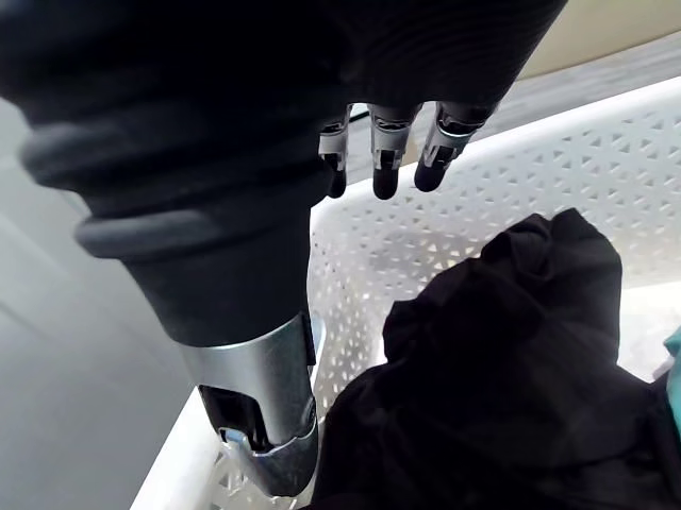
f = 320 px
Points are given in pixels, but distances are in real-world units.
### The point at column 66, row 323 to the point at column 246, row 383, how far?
about 25.1cm

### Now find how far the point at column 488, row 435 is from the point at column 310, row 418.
about 8.5cm

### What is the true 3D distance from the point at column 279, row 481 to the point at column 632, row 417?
about 13.9cm

